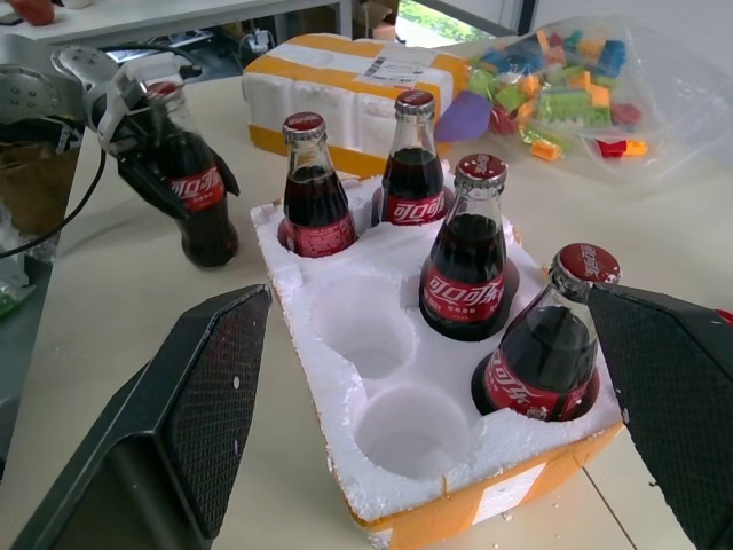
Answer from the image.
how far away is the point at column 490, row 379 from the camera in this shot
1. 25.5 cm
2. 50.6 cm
1
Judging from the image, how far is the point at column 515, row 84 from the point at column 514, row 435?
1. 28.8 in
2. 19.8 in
2
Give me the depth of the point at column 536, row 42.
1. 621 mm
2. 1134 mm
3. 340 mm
1
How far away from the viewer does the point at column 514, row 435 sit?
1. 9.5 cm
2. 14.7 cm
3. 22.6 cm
3
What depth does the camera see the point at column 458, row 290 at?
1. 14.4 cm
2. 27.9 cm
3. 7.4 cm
2
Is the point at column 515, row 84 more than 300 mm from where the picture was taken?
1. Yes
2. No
1
